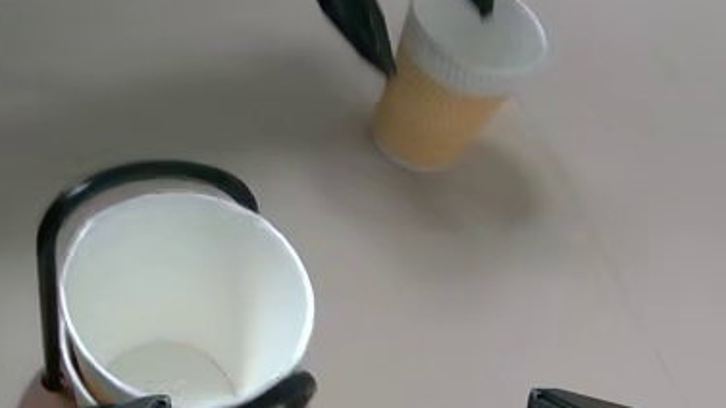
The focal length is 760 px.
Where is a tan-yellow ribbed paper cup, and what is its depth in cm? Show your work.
Position in the image: (461, 58)
Edges: (431, 169), (482, 18)
Apparent span = sqrt((482 - 431)^2 + (169 - 18)^2) = 159 px
Physical span: about 8.0 cm
Distance = focal length * physical span / apparent span = 760 * 8.0 / 159 = 38.2 cm
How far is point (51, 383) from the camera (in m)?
0.29
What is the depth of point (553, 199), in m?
0.43
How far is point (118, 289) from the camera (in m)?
0.24
